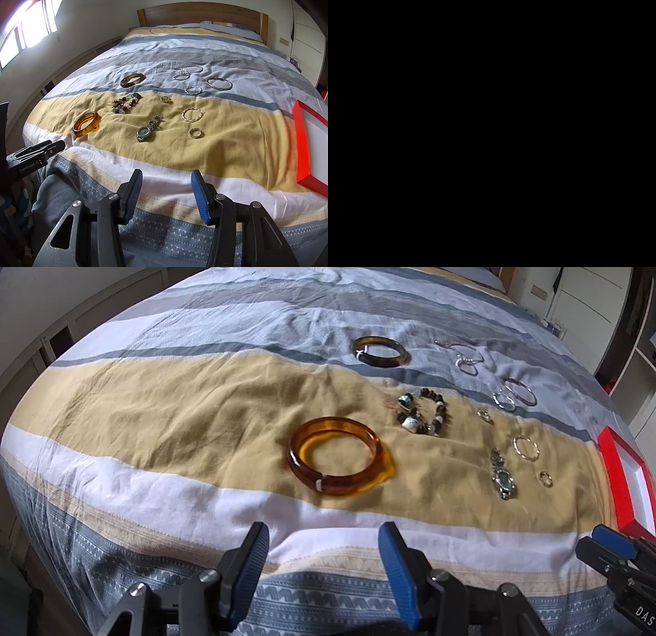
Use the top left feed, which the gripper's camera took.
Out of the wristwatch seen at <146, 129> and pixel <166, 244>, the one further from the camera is the wristwatch seen at <146, 129>.
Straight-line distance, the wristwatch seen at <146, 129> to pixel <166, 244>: 17.8 cm.
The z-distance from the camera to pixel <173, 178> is 15.4 cm.
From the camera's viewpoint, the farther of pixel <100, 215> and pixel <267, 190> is pixel <267, 190>.
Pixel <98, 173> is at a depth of 16.8 cm.
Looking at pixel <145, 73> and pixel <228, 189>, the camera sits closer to pixel <228, 189>.
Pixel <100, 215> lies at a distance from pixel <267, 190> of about 19.0 cm.
